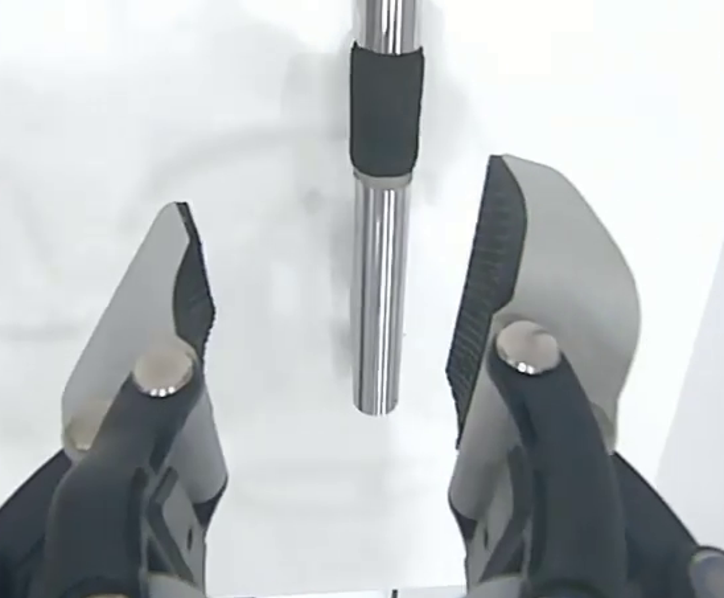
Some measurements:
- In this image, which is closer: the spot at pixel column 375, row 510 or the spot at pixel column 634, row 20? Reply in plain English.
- The spot at pixel column 634, row 20, it seems.
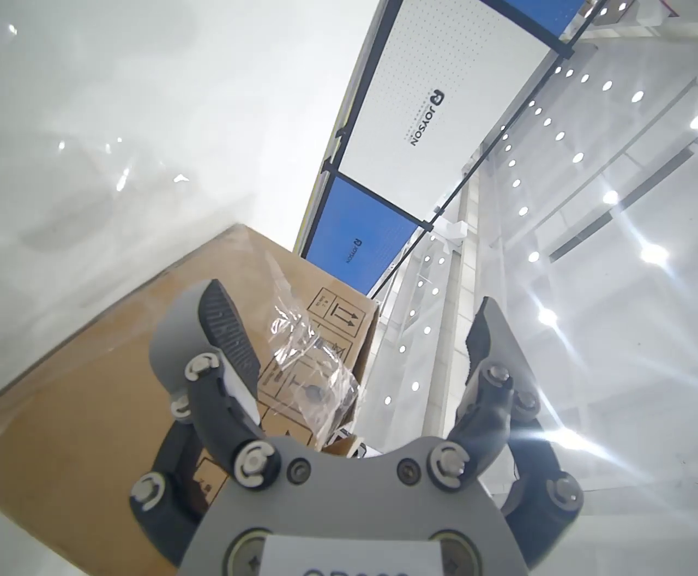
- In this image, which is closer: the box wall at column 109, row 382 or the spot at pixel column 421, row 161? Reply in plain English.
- The box wall at column 109, row 382, it seems.
